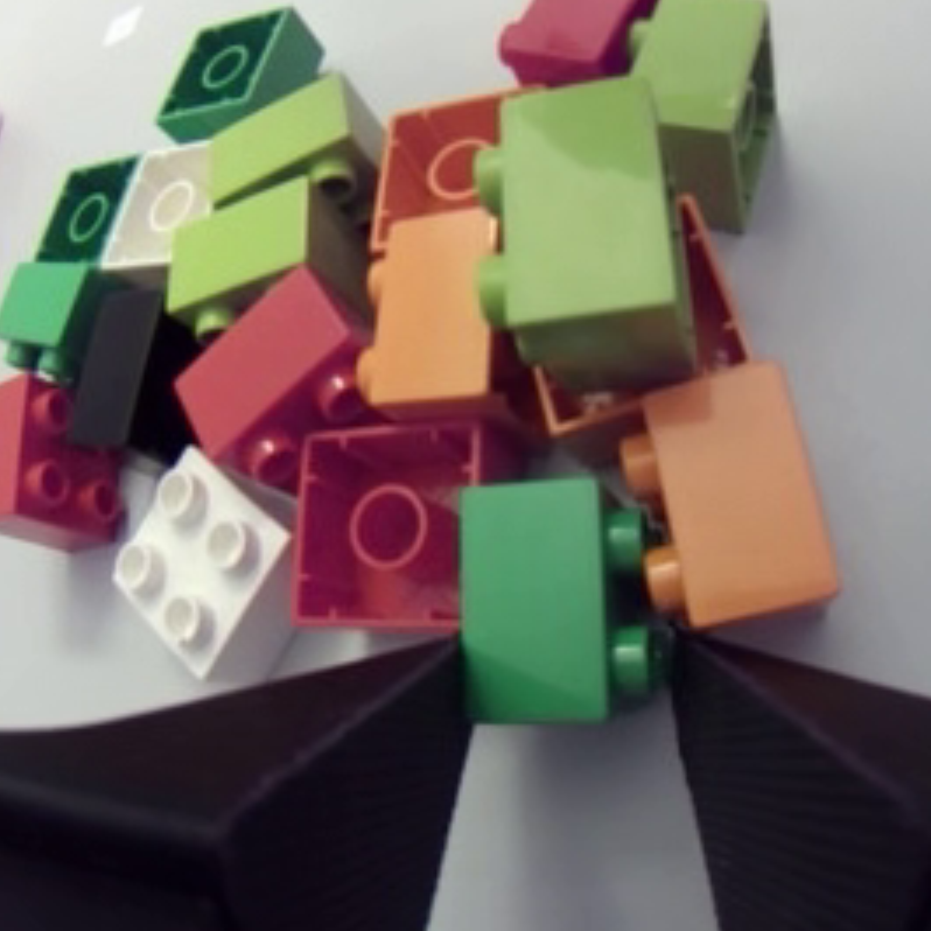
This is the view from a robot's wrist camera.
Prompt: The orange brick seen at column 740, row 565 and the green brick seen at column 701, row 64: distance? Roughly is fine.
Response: Estimated: 3 inches.

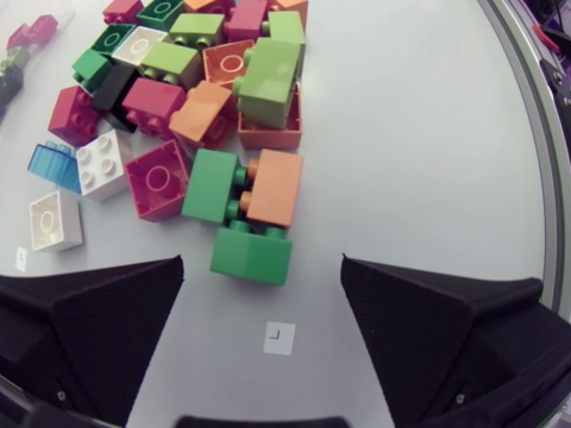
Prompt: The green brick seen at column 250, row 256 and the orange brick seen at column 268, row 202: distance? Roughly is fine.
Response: Estimated: 1 inch.

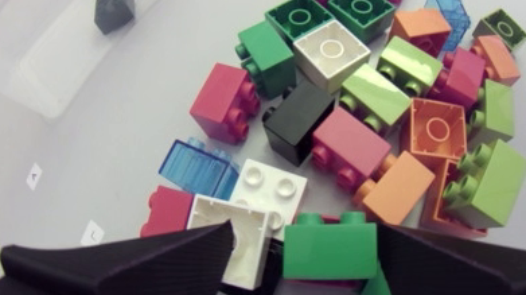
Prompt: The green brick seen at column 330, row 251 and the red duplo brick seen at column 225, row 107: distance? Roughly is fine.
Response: Estimated: 3 inches.

